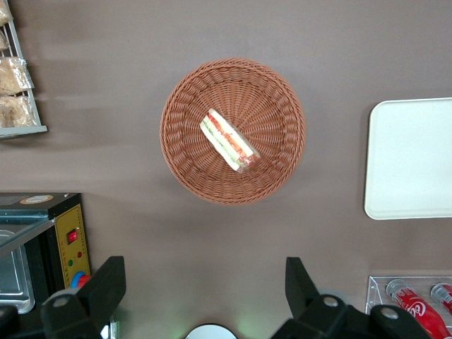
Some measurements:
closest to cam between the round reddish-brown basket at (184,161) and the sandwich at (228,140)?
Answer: sandwich
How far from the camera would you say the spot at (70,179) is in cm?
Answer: 64.6
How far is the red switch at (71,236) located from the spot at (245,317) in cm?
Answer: 47.1
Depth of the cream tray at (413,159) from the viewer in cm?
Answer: 60.0
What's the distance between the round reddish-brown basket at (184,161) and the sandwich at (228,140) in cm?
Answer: 13.1
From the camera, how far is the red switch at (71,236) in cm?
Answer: 61.1
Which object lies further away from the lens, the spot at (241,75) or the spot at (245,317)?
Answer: spot at (245,317)
